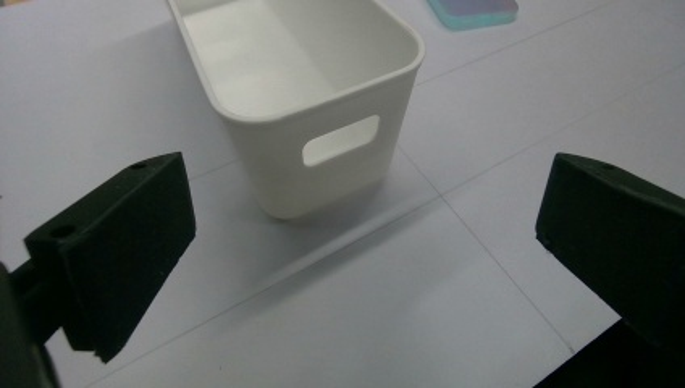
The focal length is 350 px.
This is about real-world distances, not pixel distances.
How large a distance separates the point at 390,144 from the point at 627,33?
0.288 metres

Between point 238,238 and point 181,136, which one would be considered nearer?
point 238,238

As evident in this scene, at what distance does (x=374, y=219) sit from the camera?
0.216m

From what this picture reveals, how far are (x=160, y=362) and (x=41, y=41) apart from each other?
12.54 inches

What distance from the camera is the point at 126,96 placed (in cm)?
27.5

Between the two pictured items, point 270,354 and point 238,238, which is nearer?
point 270,354

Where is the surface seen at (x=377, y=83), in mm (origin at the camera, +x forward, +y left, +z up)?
(145, -14, 46)

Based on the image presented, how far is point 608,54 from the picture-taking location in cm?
30.1

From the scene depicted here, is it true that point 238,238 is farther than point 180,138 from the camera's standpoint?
No

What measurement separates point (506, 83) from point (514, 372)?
21.4 centimetres

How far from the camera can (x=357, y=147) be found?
0.181m

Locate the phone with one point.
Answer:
[472, 13]

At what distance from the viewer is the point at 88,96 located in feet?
0.902

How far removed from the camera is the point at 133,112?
0.266 m

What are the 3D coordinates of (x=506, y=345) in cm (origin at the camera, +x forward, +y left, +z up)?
(17.7, -8.3, -7.7)

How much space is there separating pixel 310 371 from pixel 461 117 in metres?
0.199

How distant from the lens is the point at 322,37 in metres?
0.266

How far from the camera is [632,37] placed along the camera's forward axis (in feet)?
1.024
